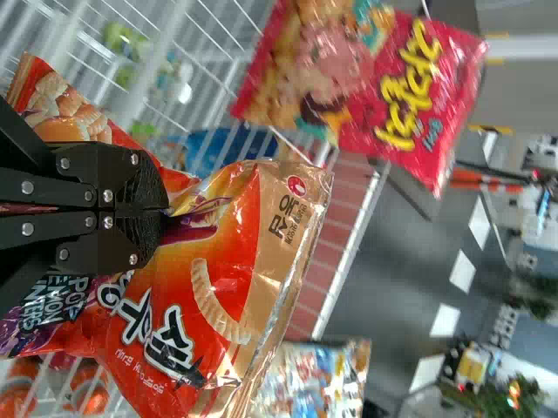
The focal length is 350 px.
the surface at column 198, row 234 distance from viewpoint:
16 centimetres
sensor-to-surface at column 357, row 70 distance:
33 centimetres
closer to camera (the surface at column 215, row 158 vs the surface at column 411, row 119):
the surface at column 411, row 119
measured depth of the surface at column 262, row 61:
34 centimetres
